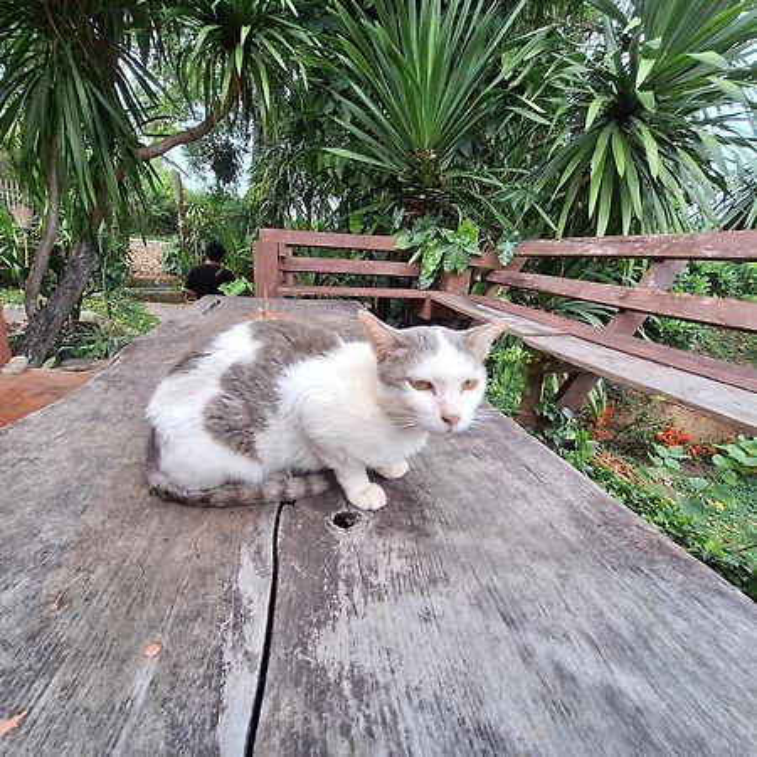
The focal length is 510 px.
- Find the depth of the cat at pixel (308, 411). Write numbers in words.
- Fifty-four centimetres.
